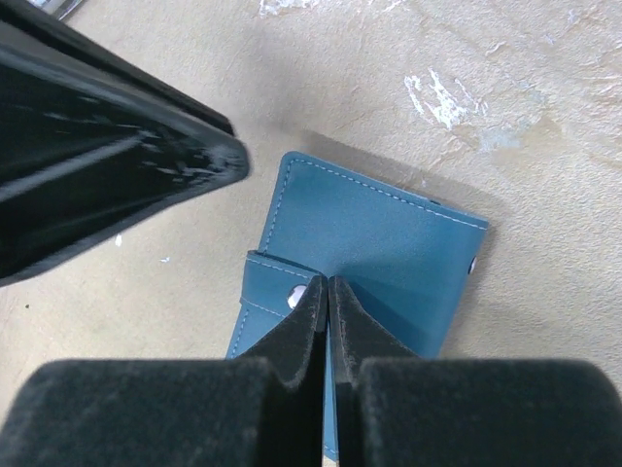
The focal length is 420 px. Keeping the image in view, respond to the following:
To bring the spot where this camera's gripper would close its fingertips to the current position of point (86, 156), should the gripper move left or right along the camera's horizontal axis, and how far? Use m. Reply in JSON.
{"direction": "left", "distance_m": 0.066}

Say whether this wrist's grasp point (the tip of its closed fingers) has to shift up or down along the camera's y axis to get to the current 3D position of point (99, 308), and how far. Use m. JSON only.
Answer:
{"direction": "down", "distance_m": 0.026}

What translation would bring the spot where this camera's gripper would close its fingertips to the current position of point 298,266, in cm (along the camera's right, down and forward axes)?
(-1.1, -0.5, 1.2)

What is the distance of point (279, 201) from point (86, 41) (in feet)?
0.254

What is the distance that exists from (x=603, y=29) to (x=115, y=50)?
0.217 metres

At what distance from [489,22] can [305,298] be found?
0.106m

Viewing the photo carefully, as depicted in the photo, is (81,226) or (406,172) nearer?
(81,226)

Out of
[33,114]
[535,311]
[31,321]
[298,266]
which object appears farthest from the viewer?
[31,321]

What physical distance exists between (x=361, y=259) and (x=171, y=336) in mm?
124

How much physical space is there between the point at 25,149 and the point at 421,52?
0.404 feet

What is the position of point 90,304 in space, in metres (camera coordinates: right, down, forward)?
(-0.130, 0.042, 0.254)

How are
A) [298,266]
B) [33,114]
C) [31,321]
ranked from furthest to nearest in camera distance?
[31,321], [298,266], [33,114]

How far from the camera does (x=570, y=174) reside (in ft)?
0.414

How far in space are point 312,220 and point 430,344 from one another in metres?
0.061

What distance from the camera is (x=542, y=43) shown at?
5.00 inches

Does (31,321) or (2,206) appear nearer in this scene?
(2,206)

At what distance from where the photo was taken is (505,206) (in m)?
0.136

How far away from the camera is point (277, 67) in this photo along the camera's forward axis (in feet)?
0.577

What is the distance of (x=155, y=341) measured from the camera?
9.02 inches

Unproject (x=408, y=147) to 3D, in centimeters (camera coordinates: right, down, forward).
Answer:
(3.5, -3.1, 15.1)

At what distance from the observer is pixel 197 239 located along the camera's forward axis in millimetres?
206

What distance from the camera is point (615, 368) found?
12.4 cm

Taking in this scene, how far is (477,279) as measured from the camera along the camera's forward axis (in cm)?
14.3

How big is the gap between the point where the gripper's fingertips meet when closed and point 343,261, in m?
0.011

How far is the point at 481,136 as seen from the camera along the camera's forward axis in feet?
0.454

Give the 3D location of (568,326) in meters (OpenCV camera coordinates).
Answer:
(0.083, 0.030, 0.130)

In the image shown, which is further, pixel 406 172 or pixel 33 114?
pixel 406 172
